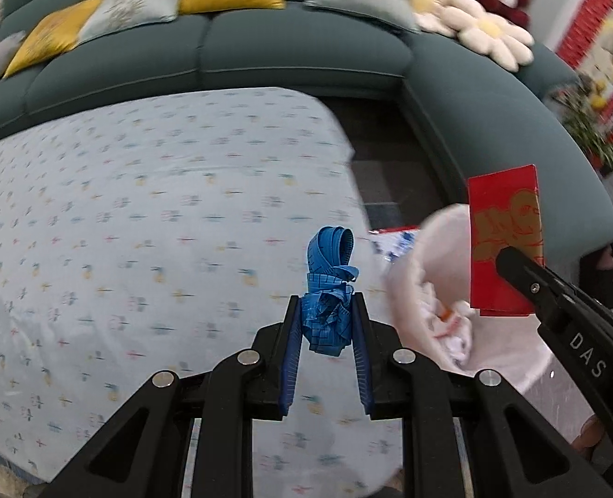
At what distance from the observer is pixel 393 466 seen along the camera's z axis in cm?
20.5

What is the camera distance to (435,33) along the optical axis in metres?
0.916

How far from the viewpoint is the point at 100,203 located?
0.966 feet

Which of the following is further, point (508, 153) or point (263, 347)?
point (508, 153)

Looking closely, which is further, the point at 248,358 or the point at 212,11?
the point at 212,11

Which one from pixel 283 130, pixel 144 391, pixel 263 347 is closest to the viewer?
pixel 144 391

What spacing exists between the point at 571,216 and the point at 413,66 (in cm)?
68.8

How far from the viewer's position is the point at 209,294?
26.7cm

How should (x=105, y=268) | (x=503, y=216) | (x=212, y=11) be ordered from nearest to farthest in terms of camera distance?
(x=503, y=216) → (x=105, y=268) → (x=212, y=11)

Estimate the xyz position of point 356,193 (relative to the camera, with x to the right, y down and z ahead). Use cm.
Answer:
(6.3, -7.0, 35.3)

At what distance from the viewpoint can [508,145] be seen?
21.64 inches

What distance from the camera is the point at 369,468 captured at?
203mm

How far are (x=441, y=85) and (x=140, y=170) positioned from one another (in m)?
0.812

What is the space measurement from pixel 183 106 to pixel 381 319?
0.426 m

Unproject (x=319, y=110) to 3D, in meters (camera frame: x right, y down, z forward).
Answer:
(0.019, -0.224, 0.425)

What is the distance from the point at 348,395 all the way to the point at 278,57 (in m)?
0.849

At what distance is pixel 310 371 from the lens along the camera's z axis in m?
0.245

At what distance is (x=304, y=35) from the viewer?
700 mm

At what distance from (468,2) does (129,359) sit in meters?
1.729

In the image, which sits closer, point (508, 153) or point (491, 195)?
point (491, 195)

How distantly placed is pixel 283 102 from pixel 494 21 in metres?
1.441

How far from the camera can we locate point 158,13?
2.049ft

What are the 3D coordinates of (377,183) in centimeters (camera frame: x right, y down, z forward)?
(24.9, -22.9, 95.9)
